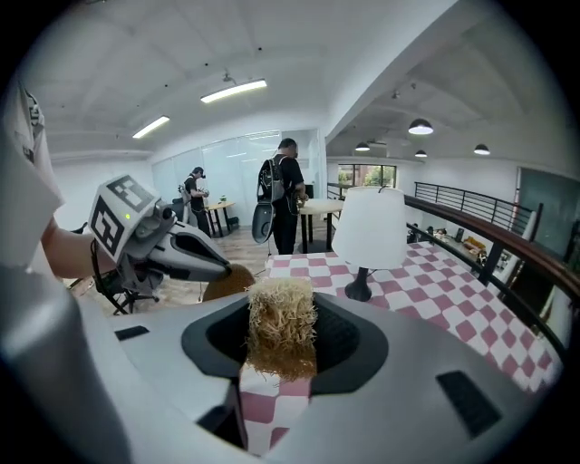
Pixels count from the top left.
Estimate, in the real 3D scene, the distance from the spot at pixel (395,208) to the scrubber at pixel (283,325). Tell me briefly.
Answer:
Close to 0.321 m.
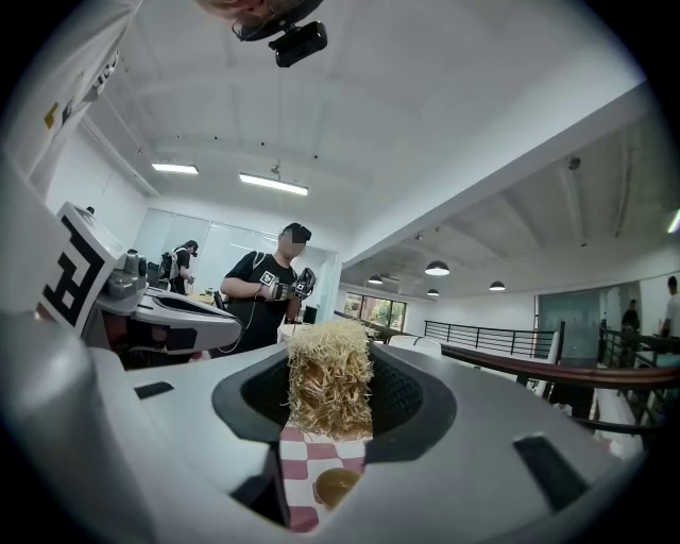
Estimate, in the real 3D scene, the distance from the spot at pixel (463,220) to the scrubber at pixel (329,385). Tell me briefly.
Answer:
Close to 4.364 m.
